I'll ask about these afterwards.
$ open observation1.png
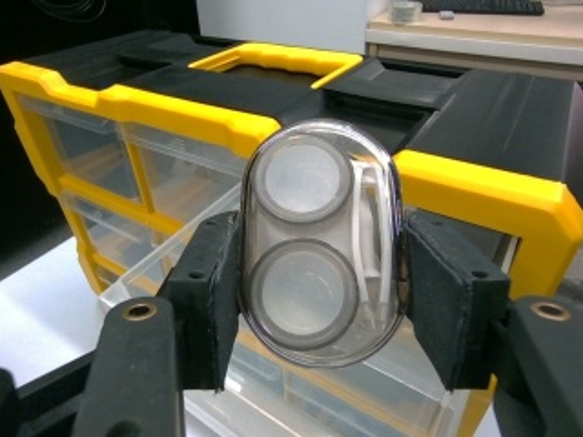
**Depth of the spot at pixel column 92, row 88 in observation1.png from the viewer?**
10.8 inches

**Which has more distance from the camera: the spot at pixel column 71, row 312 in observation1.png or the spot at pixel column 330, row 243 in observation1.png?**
The spot at pixel column 71, row 312 in observation1.png

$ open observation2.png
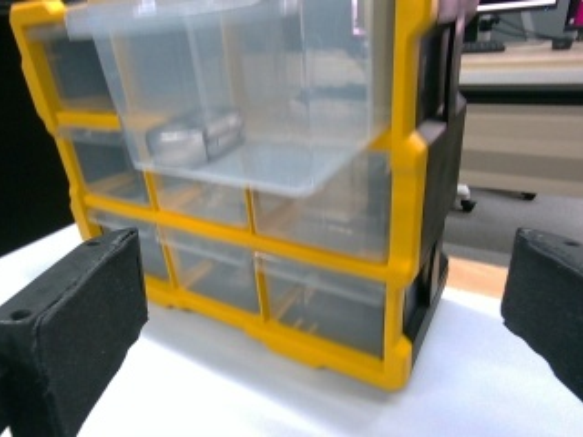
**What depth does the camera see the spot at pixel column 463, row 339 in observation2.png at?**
14.3 inches

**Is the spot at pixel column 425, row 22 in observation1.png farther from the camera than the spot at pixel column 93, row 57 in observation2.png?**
Yes

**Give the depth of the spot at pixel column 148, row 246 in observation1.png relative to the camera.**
13.2 inches

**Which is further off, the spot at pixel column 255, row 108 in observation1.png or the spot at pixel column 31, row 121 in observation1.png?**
The spot at pixel column 31, row 121 in observation1.png

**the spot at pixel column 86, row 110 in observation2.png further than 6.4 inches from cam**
Yes

